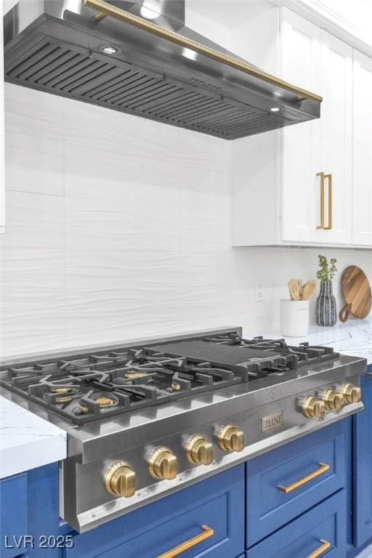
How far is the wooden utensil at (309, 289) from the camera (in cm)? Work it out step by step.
Edges: (310, 280), (306, 300)
True size ≈ 9.5 cm
Size in the image = sqrt((310 - 306)^2 + (300 - 280)^2) = 20 px
Focal length ≈ 490 px
Depth = focal length * true size / size in the image = 490 * 9.5 / 20 = 232.8 cm
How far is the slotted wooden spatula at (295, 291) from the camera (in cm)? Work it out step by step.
Edges: (295, 279), (294, 300)
True size ≈ 10.1 cm
Size in the image = sqrt((295 - 294)^2 + (300 - 279)^2) = 21 px
Depth = focal length * true size / size in the image = 490 * 10.1 / 21 = 235.7 cm
